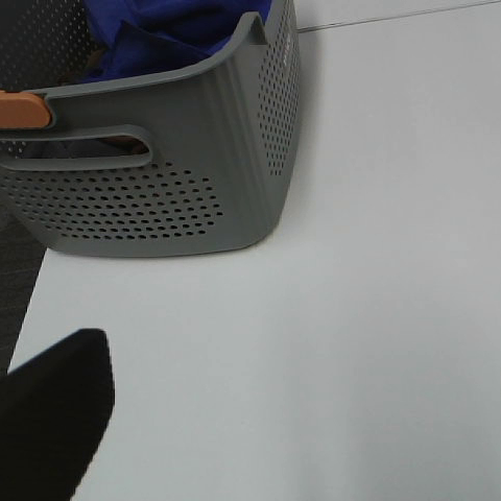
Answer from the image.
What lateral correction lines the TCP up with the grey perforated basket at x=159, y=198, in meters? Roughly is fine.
Roughly 0.12 m left for the grey perforated basket at x=159, y=198.

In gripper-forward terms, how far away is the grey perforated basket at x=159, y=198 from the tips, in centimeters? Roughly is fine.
28 cm from the fingertips.

